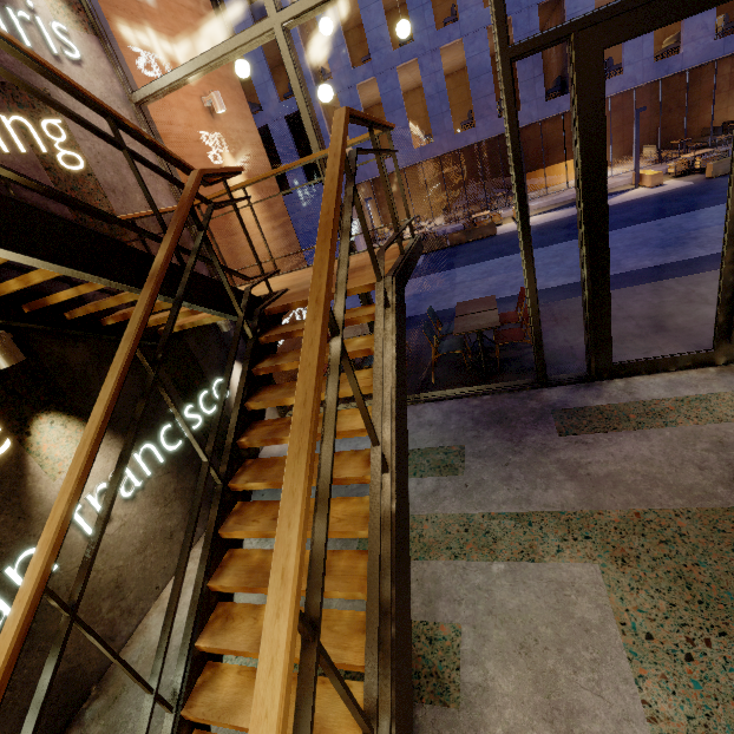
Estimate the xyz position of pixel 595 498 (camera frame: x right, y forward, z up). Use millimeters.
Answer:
(1999, 3291, -1157)

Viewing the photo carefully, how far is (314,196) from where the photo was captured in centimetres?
2095

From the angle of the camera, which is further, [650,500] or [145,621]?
[145,621]

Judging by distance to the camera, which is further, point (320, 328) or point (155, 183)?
point (155, 183)

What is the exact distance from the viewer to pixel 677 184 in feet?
47.0

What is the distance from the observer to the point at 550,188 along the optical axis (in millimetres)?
22019

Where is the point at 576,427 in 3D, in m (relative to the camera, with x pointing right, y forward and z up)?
(2.29, 4.12, -0.67)

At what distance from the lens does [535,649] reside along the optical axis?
8.05ft

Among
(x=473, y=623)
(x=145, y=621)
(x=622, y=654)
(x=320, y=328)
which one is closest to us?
(x=320, y=328)

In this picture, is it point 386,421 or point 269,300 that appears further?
point 269,300

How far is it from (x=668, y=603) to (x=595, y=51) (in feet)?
14.5

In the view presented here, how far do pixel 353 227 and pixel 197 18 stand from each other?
15.7m

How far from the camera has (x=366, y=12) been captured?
16760 millimetres

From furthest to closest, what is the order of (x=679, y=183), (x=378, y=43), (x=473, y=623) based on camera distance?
(x=378, y=43) > (x=679, y=183) > (x=473, y=623)

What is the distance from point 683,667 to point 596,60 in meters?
4.61

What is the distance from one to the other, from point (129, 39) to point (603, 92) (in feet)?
17.4

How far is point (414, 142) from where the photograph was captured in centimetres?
2466

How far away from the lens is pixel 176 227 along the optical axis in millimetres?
2523

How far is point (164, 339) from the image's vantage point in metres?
2.33

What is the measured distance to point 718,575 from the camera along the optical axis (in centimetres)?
251

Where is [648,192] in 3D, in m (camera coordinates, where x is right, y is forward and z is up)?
(10.82, 14.57, 6.68)

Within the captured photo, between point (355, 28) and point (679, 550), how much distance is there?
29347 millimetres

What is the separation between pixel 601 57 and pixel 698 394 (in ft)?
11.2
